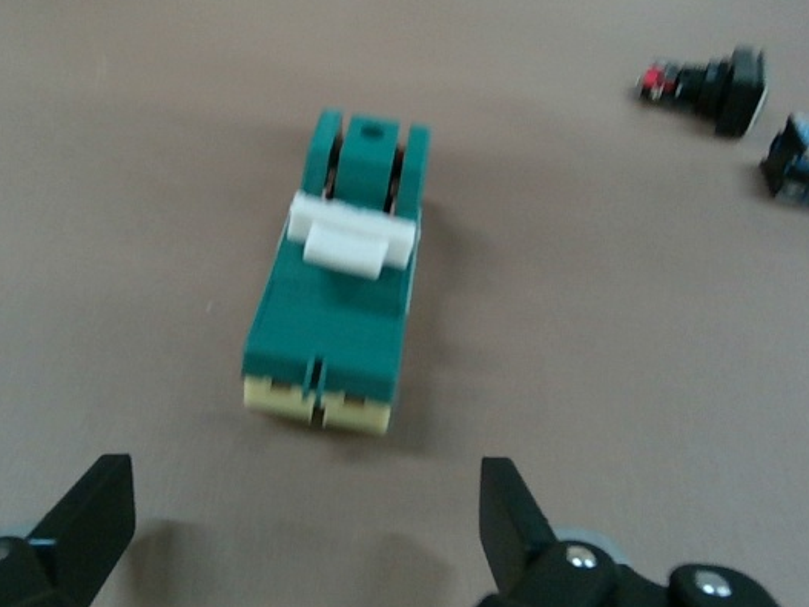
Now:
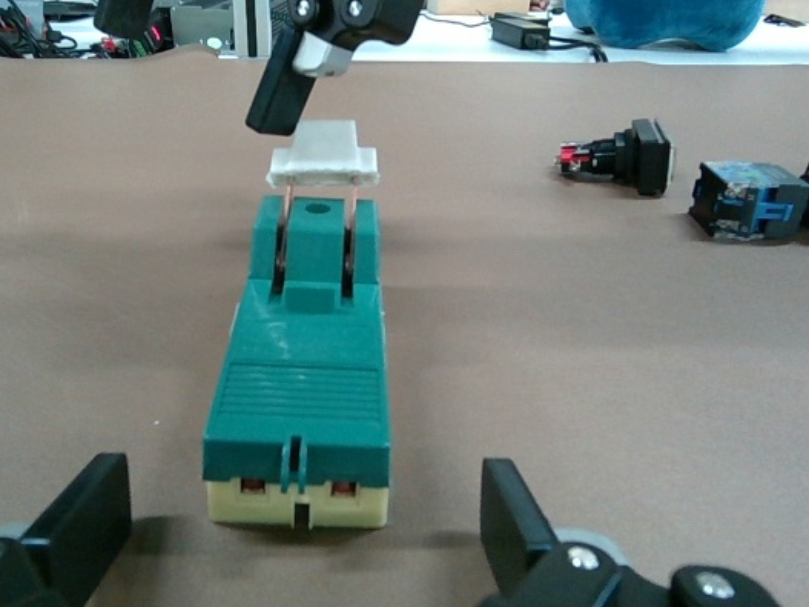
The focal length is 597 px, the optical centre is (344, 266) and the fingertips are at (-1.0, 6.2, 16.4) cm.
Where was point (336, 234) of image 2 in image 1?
[385, 165]
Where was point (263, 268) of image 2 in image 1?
[314, 185]
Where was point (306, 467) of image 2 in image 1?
[325, 382]
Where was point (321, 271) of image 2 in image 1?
[366, 197]
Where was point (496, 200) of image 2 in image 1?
[563, 118]
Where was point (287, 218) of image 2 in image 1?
[343, 139]
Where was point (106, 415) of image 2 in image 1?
[166, 294]
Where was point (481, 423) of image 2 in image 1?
[488, 354]
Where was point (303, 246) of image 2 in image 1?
[352, 172]
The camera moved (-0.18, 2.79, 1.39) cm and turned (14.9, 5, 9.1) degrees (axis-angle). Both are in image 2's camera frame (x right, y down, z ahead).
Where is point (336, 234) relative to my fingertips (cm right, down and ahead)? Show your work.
Match in image 1: (385, 165)
Lens distortion: small
Without the rotation = (385, 165) rotated by (-14.9, -5, -9.1) degrees = (329, 320)
Disparity in y = 320 - 234 = 86 px
Pixels from centre = 320 - 266 = 54 px
Depth = (focal length * move down - pixels from centre * move ahead) / disparity = (597 * 2.79 - 54 * 1.39) / 86 = (1665.63 - 75.06) / 86 = 1590.57 / 86 = 18.5 cm
Right of the camera = (x - centre x) * depth / focal length = (336 - 344) * 18.5 / 597 = -0.2 cm
Down from the camera = (y - centre y) * depth / focal length = (234 - 266) * 18.5 / 597 = -1.0 cm
Offset = (right, down, depth) - fingertips = (-0.2, -1.0, 18.5) - (-1.0, 6.2, 16.4) = (0.8, -7.2, 2.1) cm
Is that point where the fingertips would close? no
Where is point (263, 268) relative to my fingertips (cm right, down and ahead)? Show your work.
Match in image 1: (314, 185)
Lens distortion: small
Without the rotation = (314, 185) rotated by (-14.9, -5, -9.1) degrees = (261, 351)
Disparity in y = 351 - 268 = 83 px
Pixels from centre = 351 - 266 = 85 px
Depth = (focal length * move down - pixels from centre * move ahead) / disparity = (597 * 2.79 - 85 * 1.39) / 83 = (1665.63 - 118.15) / 83 = 1547.48 / 83 = 18.6 cm
Right of the camera = (x - centre x) * depth / focal length = (263 - 344) * 18.6 / 597 = -2.5 cm
Down from the camera = (y - centre y) * depth / focal length = (268 - 266) * 18.6 / 597 = 0.1 cm
Offset = (right, down, depth) - fingertips = (-2.5, 0.1, 18.6) - (-1.0, 6.2, 16.4) = (-1.5, -6.1, 2.2) cm
Is that point where the fingertips would close? no
